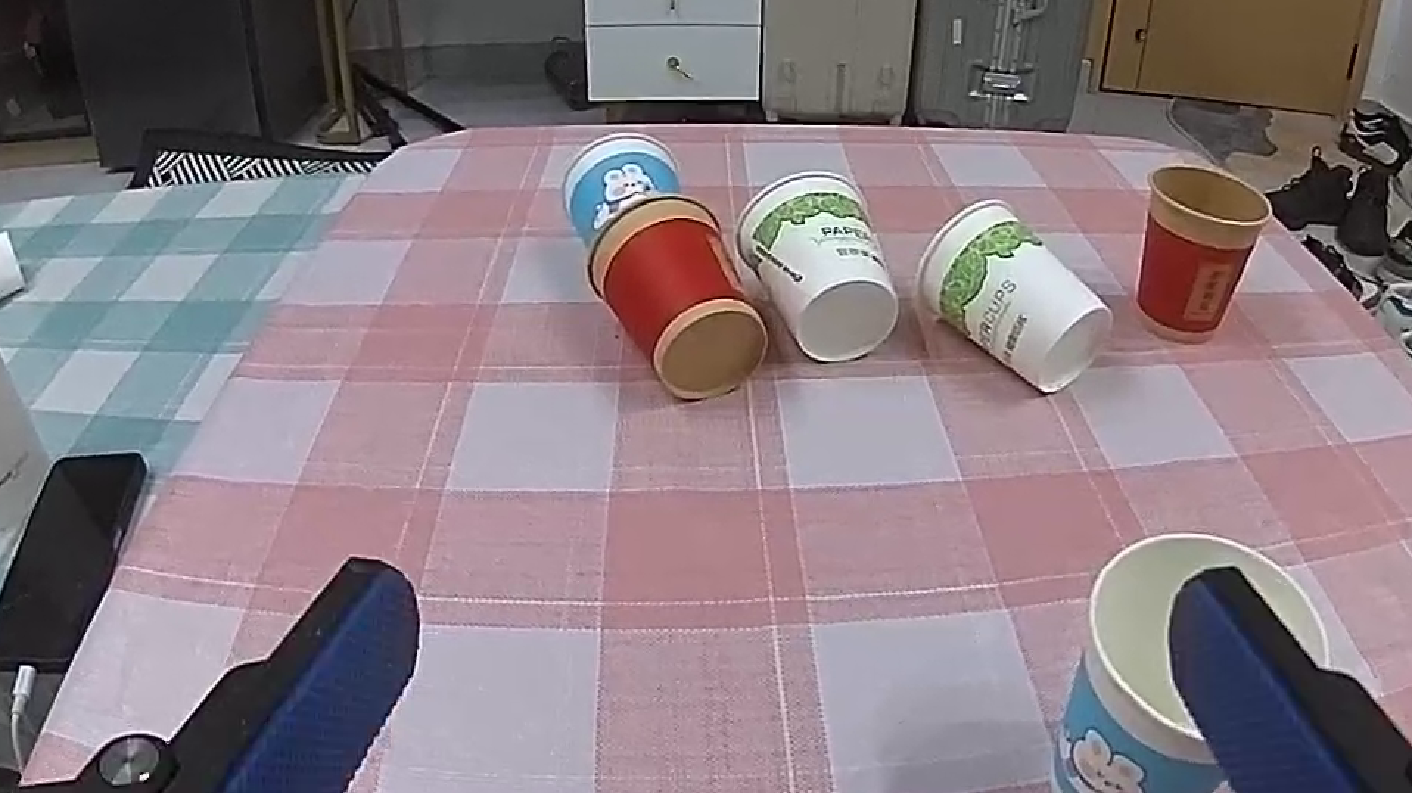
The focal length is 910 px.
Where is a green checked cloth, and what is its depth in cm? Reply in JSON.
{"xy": [139, 308], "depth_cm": 62.5}
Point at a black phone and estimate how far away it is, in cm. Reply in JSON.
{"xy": [65, 554], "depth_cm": 39.1}
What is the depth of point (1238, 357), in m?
0.483
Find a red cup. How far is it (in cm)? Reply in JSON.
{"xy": [655, 263], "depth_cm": 42.9}
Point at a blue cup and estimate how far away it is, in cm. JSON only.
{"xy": [622, 168], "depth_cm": 50.1}
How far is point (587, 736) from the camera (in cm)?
27.6
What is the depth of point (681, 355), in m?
0.412
